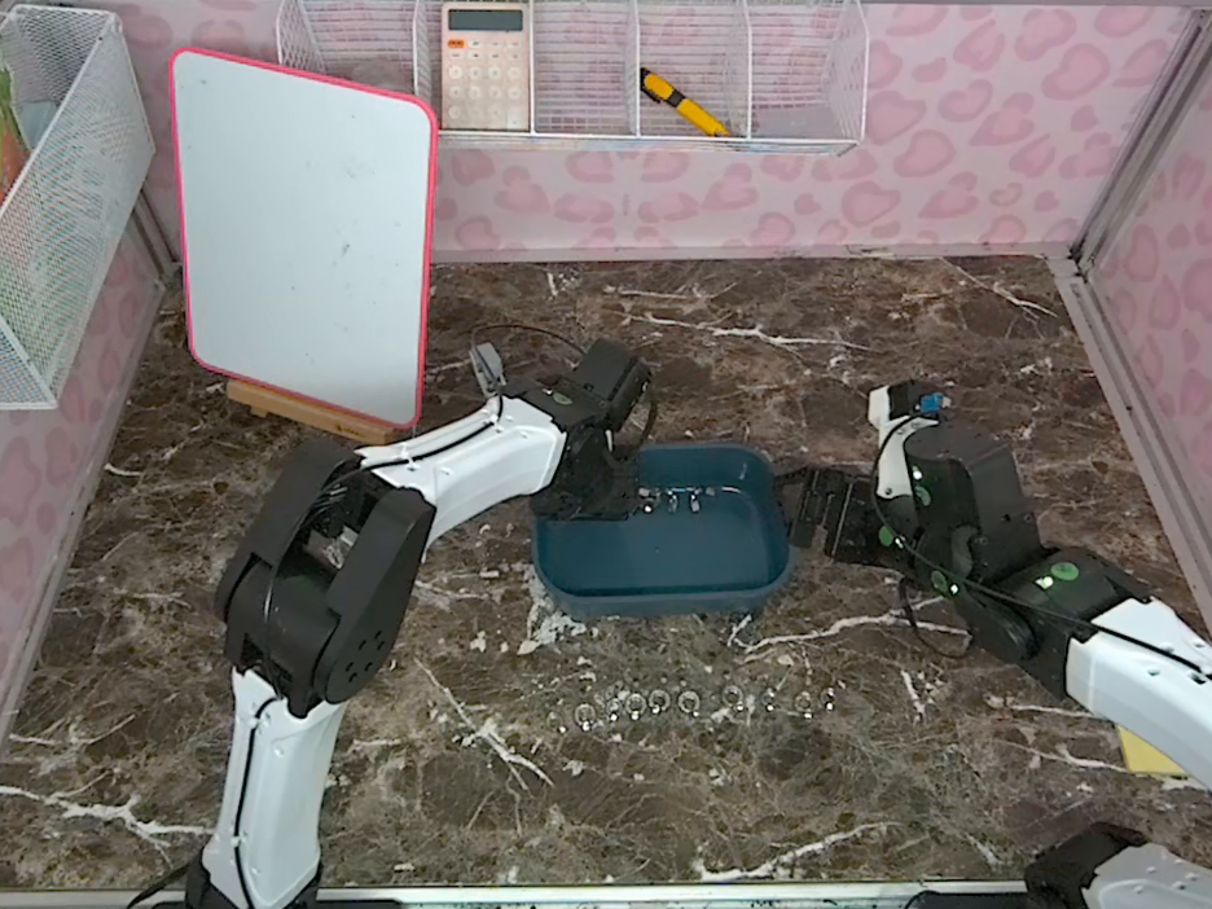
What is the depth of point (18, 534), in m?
0.986
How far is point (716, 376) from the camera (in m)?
1.117
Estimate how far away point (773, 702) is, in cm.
87.3
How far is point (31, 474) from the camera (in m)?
1.007
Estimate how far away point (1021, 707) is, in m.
0.869
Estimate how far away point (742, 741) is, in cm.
85.6
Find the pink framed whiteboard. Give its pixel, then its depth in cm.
(289, 235), 136.0 cm
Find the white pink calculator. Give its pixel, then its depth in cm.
(487, 44), 96.4 cm
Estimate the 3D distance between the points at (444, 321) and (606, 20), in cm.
40.1
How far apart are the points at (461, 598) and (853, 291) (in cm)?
60.8
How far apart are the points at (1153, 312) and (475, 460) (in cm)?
92.9
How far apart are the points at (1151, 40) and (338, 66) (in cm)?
87.6
